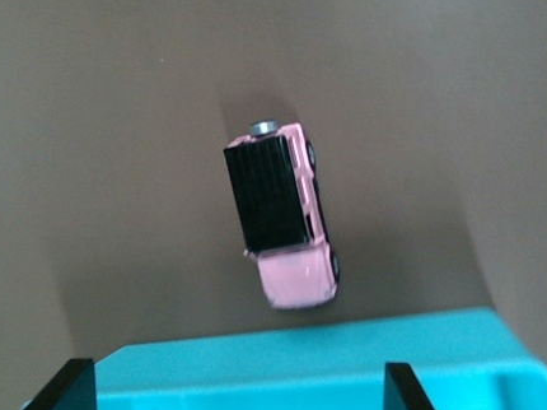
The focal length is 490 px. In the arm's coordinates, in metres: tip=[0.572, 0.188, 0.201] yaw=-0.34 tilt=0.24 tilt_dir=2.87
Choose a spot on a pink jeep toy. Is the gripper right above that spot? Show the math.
Pink jeep toy: pixel (271, 162)
Spot straight below the gripper: (319, 249)
Gap right in the picture ≈ -0.029 m
Gap up in the picture ≈ 0.059 m
Picture right, in the arm's axes = (cos(yaw), sin(yaw)) = (cos(-0.34), sin(-0.34)) = (0.943, -0.333)
Picture up, in the arm's axes = (-sin(yaw), cos(yaw)) = (0.333, 0.943)
Move = gap right × picture right + gap up × picture up = -0.029 × (0.943, -0.333) + 0.059 × (0.333, 0.943) = (-0.008, 0.065) m
Target = tip + move = (0.572, 0.188) + (-0.008, 0.065) = (0.564, 0.253) m
Distance to move = √((-0.008)² + 0.065²) = 0.065 m
Lined up (within 0.02 m)? 0.065 ≥ 0.02, so no
